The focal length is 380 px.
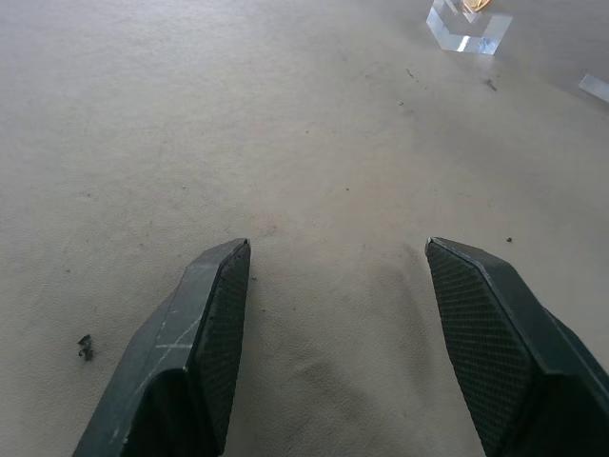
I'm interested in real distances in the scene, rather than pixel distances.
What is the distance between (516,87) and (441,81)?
46 millimetres

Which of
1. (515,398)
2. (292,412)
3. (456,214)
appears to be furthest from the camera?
(456,214)

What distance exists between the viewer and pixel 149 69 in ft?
0.519

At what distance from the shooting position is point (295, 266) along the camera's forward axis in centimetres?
11.2

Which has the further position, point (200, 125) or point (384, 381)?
point (200, 125)

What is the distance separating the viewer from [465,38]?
20.9cm

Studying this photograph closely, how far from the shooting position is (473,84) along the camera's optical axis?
0.635ft

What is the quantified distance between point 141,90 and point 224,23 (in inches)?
2.53

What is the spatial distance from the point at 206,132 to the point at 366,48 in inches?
4.17

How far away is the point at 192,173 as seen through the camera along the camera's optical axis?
124mm

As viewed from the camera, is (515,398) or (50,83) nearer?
(515,398)

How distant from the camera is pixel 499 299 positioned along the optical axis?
0.222 feet

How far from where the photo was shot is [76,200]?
11.5cm

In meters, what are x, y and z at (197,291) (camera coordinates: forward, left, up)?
(0.073, 0.021, -0.012)

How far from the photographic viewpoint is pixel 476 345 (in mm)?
75

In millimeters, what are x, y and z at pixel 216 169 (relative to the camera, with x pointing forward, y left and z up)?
(126, 30, 20)

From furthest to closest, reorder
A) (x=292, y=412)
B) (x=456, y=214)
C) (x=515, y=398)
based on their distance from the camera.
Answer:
(x=456, y=214), (x=292, y=412), (x=515, y=398)

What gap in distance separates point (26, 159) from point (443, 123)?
0.161 metres

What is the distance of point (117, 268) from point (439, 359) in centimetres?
9.0

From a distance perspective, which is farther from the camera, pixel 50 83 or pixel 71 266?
pixel 50 83

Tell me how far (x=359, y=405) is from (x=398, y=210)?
0.217ft

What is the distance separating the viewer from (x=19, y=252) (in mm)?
101

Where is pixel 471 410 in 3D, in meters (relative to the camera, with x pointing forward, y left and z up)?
(0.078, -0.034, -0.038)
